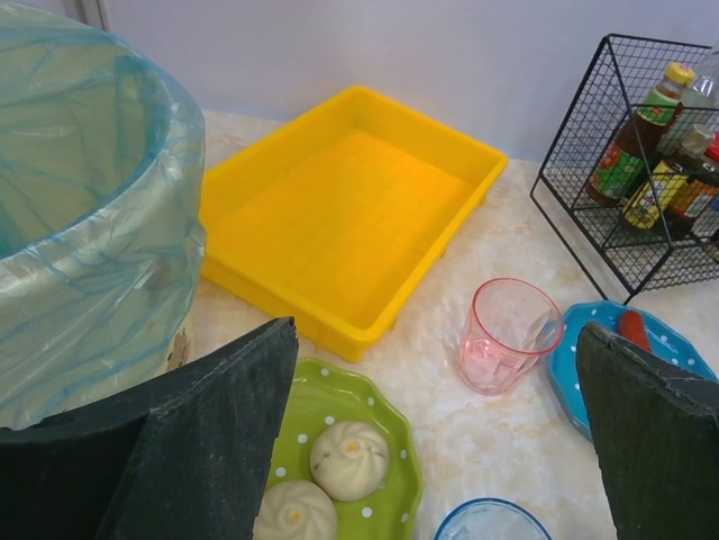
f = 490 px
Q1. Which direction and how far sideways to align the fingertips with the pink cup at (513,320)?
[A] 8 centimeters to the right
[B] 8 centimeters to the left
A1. A

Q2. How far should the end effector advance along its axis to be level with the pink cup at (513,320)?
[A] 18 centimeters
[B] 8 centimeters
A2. A

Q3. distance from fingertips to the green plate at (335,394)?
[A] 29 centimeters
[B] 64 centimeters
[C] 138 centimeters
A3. A

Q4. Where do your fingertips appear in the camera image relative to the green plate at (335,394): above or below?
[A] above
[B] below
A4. A

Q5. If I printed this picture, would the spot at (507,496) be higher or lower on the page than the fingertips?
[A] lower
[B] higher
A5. A

